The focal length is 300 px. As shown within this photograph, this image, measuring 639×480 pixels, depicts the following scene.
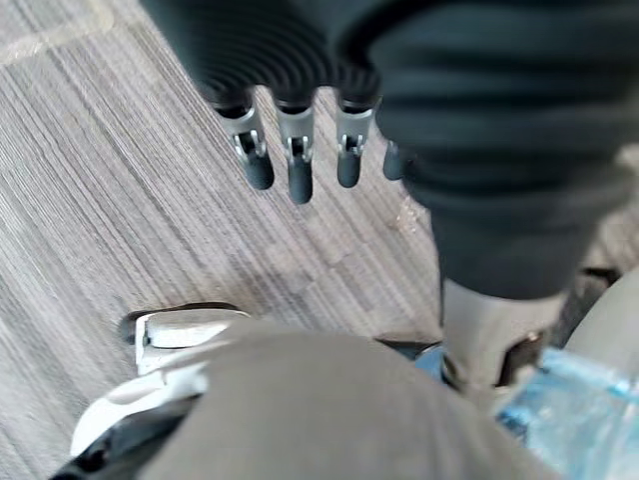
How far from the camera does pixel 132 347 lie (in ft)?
1.583

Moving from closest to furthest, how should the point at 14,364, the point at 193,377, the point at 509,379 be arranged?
the point at 509,379
the point at 193,377
the point at 14,364

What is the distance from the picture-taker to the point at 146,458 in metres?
0.095

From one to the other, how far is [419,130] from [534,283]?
4.1cm

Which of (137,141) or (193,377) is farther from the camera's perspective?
(137,141)

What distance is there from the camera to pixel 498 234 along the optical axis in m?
0.060

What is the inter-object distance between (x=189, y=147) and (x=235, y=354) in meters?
0.545

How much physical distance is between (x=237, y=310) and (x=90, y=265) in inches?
9.52

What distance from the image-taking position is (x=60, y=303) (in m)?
0.466

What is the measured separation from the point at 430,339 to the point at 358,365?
0.584 m

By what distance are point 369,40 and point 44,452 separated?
0.649 m

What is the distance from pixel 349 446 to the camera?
0.301 ft

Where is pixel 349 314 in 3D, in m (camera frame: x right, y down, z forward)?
(0.043, 0.130, 0.603)

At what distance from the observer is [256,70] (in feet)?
0.256

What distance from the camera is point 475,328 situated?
0.077 meters

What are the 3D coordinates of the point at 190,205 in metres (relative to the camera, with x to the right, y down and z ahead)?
(-0.253, -0.080, 0.550)

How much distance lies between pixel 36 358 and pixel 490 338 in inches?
24.27

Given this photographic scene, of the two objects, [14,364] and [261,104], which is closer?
[14,364]

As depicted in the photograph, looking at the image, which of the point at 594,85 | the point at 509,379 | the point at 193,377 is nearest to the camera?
the point at 594,85

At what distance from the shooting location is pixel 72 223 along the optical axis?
49.0 centimetres

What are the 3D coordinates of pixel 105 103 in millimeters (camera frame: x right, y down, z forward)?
(-401, -261, 541)

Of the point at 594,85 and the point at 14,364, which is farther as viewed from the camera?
the point at 14,364

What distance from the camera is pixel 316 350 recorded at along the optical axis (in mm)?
133
